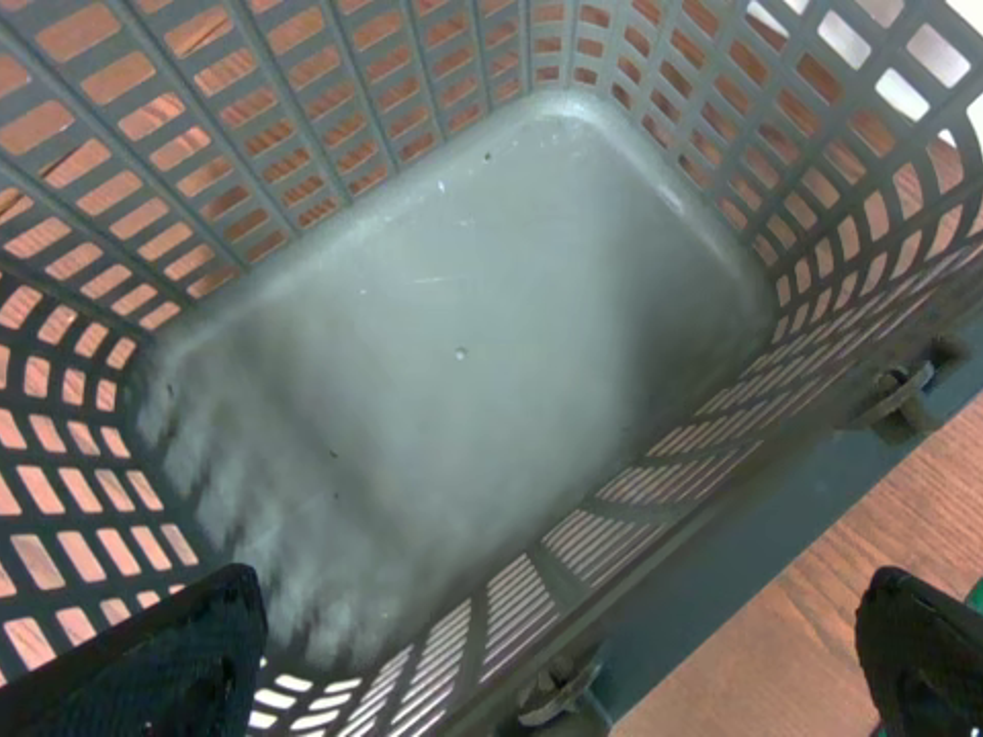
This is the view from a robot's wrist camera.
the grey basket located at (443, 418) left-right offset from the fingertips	65 millimeters to the left
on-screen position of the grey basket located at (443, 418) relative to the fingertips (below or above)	above
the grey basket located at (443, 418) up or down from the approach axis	down
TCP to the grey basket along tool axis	264 millimeters
